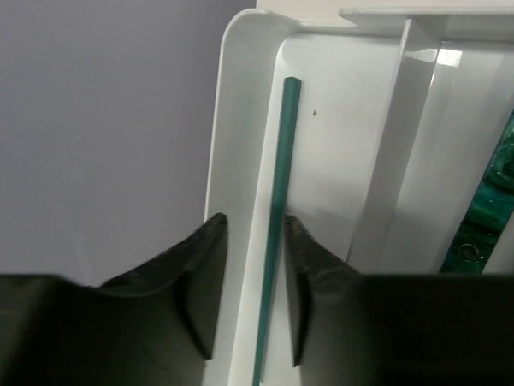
[request] my fingertips and the teal chopstick seen at (292, 84): how far apart, in centimeters? Round it. Digits only.
[reply] 7
[request] Work out how far left or right the white tray seen at (411, 91) is from the claw. Report lengths in centimeters. Round it. Digits only. Use signs: + is right.
[reply] 6
[request] In the direction the gripper is pointing, how far off is the white tray seen at (411, 91), in centimeters? Round it. Digits only.
[reply] 2
